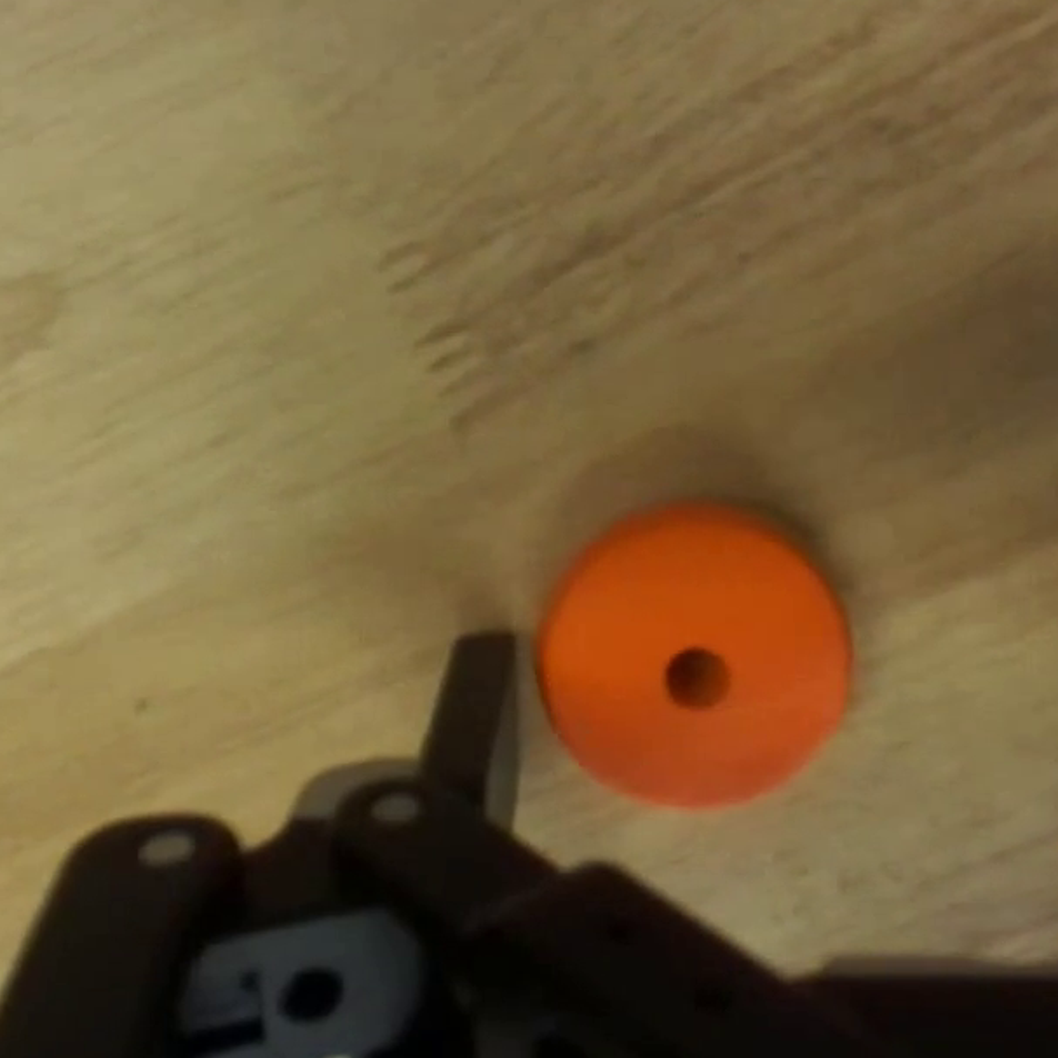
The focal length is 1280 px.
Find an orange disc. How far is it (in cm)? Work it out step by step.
Location: (694, 652)
Edge pixels: (584, 551), (801, 768)
Span in the image = √((801 − 584)² + (768 − 551)²) = 307 px
True span ≈ 3.6 cm
Depth = focal length × true span ÷ span in the image = 1280 × 3.6 ÷ 307 = 15.0 cm
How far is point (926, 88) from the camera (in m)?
0.139
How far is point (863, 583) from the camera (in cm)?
15.5
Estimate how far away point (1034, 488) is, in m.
0.152
